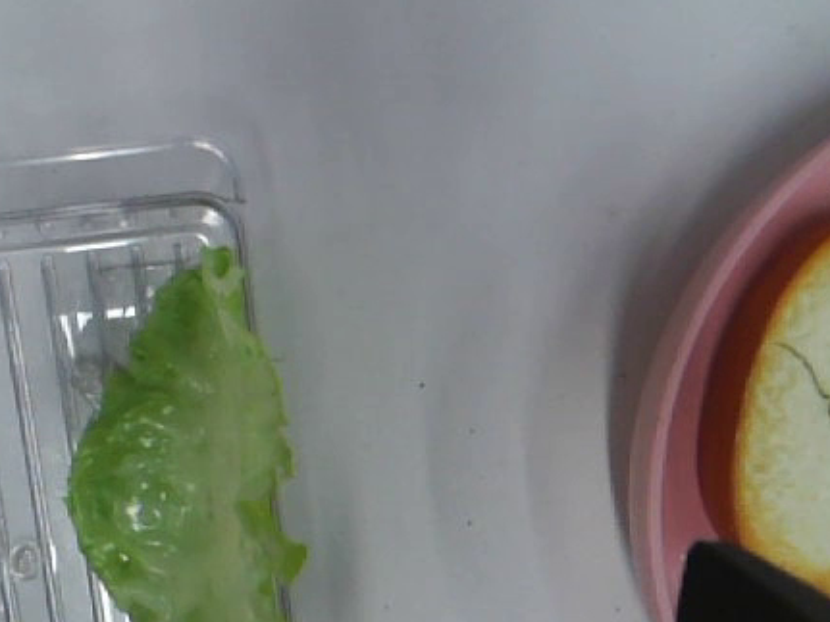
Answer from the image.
Assuming the lens faces north, is the green lettuce leaf near column 180, row 465 east or west of the white bread slice near column 827, row 432?
West
Does a tool sliding straight from the green lettuce leaf near column 180, row 465 to the white bread slice near column 827, row 432 move toward the image's left edge?
No
